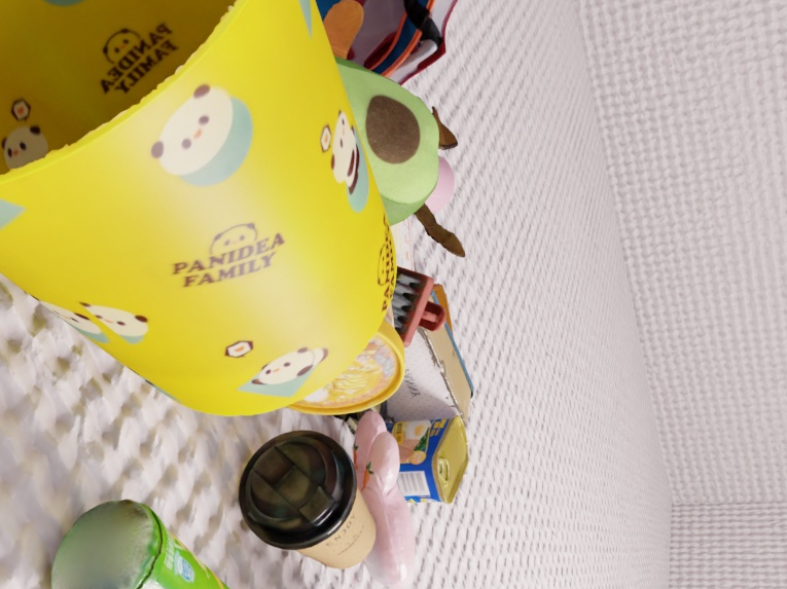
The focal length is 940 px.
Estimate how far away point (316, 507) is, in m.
0.703
